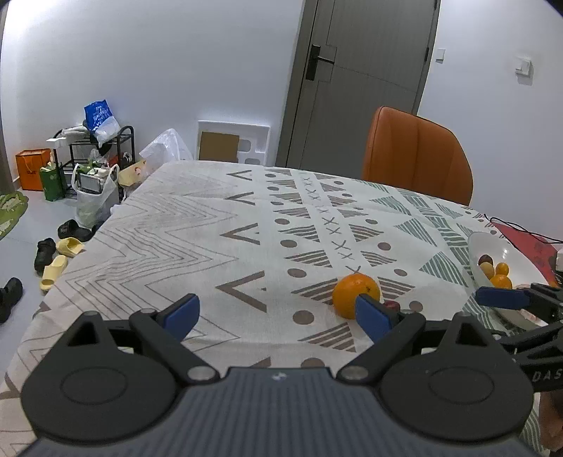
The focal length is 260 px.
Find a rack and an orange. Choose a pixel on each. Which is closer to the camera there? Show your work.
Rack: at (122, 137), depth ≈ 139.6 cm
Orange: at (354, 284), depth ≈ 20.6 cm
Comparison: 20.6 < 139.6
Closer: orange
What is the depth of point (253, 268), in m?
0.242
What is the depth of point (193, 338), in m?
0.174
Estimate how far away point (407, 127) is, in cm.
69.0
